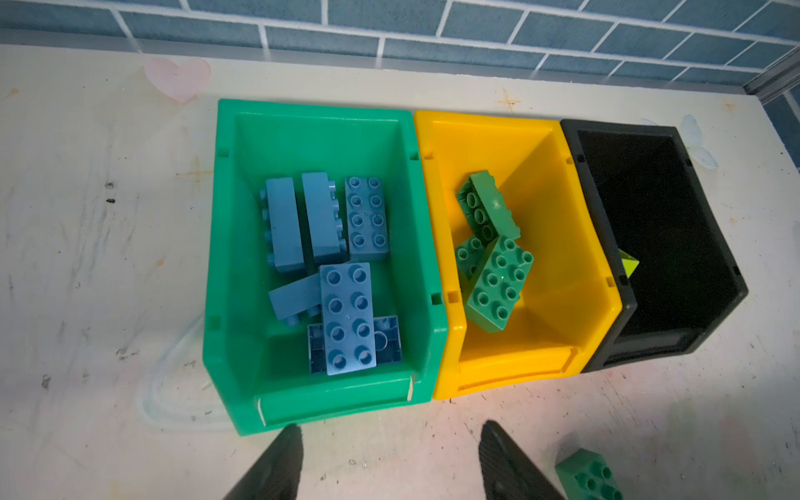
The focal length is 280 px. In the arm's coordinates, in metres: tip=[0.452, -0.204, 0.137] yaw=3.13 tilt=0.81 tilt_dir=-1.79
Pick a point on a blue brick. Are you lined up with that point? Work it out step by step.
Blue brick: pixel (368, 233)
Spot straight below the gripper: (356, 406)
Gap right in the image ≈ 0.007 m
Gap up in the image ≈ 0.117 m
Image right, in the arm's axes = (cos(yaw), sin(yaw)) = (cos(3.13), sin(3.13)) = (-1.000, 0.012)
Image up, in the arm's axes = (-sin(yaw), cos(yaw)) = (-0.012, -1.000)
Move = gap right × image right + gap up × image up = 0.007 × (-1.000, 0.012) + 0.117 × (-0.012, -1.000) = (-0.008, -0.117) m
New position = tip + move = (0.452, -0.204) + (-0.008, -0.117) = (0.444, -0.321) m
Length of the move = √((-0.008)² + (-0.117)²) = 0.117 m
Lined up (within 0.02 m)? 0.117 ≥ 0.02, so no
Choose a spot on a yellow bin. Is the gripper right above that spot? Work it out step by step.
Yellow bin: pixel (568, 308)
Spot straight below the gripper: (356, 406)
Gap right in the image ≈ 0.156 m
Gap up in the image ≈ 0.061 m
Image right, in the arm's axes = (cos(yaw), sin(yaw)) = (cos(3.13), sin(3.13)) = (-1.000, 0.012)
Image up, in the arm's axes = (-sin(yaw), cos(yaw)) = (-0.012, -1.000)
Move = gap right × image right + gap up × image up = 0.156 × (-1.000, 0.012) + 0.061 × (-0.012, -1.000) = (-0.157, -0.059) m
New position = tip + move = (0.452, -0.204) + (-0.157, -0.059) = (0.295, -0.263) m
Length of the move = √((-0.157)² + (-0.059)²) = 0.168 m
Lined up (within 0.02 m)? 0.168 ≥ 0.02, so no
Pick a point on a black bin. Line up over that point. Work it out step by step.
Black bin: pixel (651, 214)
Spot straight below the gripper: (356, 406)
Gap right in the image ≈ 0.267 m
Gap up in the image ≈ 0.147 m
Image right, in the arm's axes = (cos(yaw), sin(yaw)) = (cos(3.13), sin(3.13)) = (-1.000, 0.012)
Image up, in the arm's axes = (-sin(yaw), cos(yaw)) = (-0.012, -1.000)
Move = gap right × image right + gap up × image up = 0.267 × (-1.000, 0.012) + 0.147 × (-0.012, -1.000) = (-0.269, -0.144) m
New position = tip + move = (0.452, -0.204) + (-0.269, -0.144) = (0.183, -0.348) m
Length of the move = √((-0.269)² + (-0.144)²) = 0.305 m
Lined up before moving (within 0.02 m)? 0.305 ≥ 0.02, so no
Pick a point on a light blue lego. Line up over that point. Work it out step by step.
Light blue lego: pixel (279, 214)
Spot straight below the gripper: (356, 406)
Gap right in the image ≈ -0.059 m
Gap up in the image ≈ 0.119 m
Image right, in the arm's axes = (cos(yaw), sin(yaw)) = (cos(3.13), sin(3.13)) = (-1.000, 0.012)
Image up, in the arm's axes = (-sin(yaw), cos(yaw)) = (-0.012, -1.000)
Move = gap right × image right + gap up × image up = -0.059 × (-1.000, 0.012) + 0.119 × (-0.012, -1.000) = (0.058, -0.120) m
New position = tip + move = (0.452, -0.204) + (0.058, -0.120) = (0.510, -0.324) m
Length of the move = √(0.058² + (-0.120)²) = 0.133 m
Lined up before moving (within 0.02 m)? 0.133 ≥ 0.02, so no
